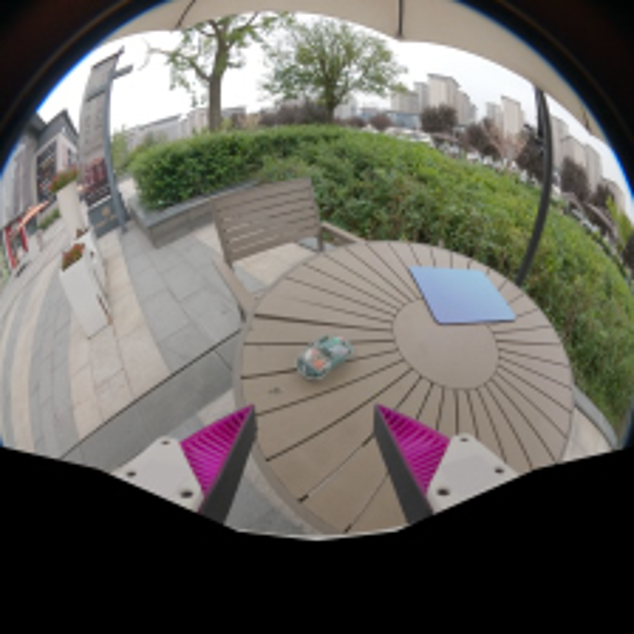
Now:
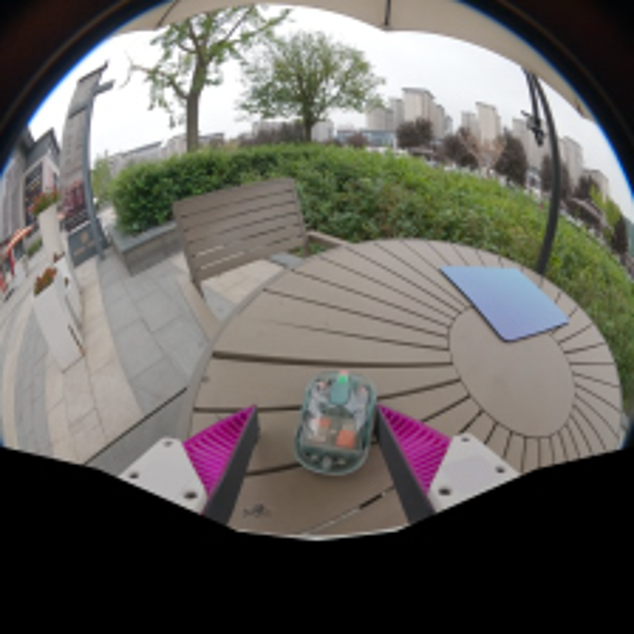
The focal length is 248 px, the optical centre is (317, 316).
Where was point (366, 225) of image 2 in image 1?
[377, 213]
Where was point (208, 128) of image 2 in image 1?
[229, 103]
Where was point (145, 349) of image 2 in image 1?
[172, 316]
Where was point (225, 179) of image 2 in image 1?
[247, 160]
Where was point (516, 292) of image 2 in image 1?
[469, 290]
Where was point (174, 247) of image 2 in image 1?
[197, 223]
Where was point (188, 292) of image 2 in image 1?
[224, 271]
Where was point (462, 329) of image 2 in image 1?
[408, 312]
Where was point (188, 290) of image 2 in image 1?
[223, 269]
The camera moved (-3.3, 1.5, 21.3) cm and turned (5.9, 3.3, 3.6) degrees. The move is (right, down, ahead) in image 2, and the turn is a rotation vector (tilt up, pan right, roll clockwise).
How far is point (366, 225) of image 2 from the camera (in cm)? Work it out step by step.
In image 1: (377, 213)
Lens distortion: too large to triangulate
Depth ≈ 189.6 cm
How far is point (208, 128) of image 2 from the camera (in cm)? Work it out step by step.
In image 1: (229, 103)
Lens distortion: too large to triangulate
Depth ≈ 376.3 cm
